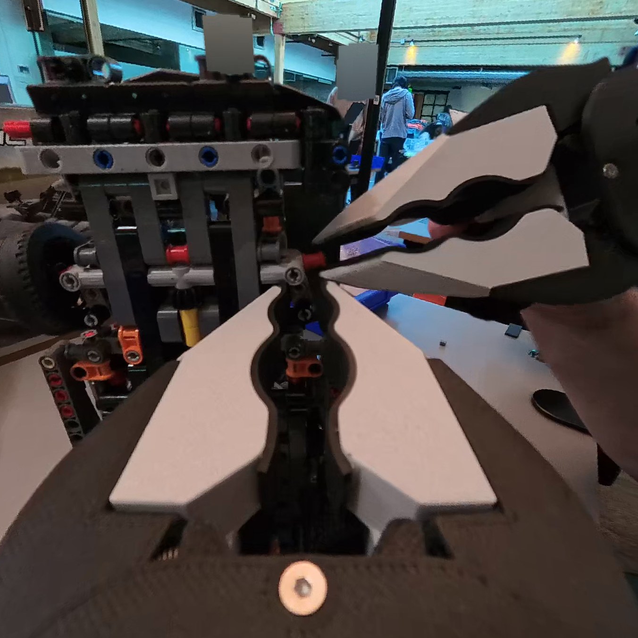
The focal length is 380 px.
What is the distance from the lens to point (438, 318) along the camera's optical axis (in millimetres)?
638

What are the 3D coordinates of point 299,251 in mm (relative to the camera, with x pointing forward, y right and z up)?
(148, -8, 27)

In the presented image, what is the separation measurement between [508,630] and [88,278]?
149 mm

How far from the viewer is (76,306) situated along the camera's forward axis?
14.8cm

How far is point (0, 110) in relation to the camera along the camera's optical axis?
37.8cm

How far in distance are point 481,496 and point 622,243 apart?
5.45 inches

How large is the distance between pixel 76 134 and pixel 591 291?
189mm

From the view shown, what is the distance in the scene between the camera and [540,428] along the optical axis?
16.29 inches

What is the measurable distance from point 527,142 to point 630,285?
2.67 inches

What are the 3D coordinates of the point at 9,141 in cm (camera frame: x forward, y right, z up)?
(39.0, -32.7, 18.8)

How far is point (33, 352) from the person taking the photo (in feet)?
1.465

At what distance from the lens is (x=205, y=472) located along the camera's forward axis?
6.7cm

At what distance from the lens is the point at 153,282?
136 mm

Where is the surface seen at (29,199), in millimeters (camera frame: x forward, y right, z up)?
(422, -331, 137)

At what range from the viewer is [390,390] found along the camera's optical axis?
0.086m

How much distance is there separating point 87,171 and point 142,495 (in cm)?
10.4

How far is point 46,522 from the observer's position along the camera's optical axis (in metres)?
0.058
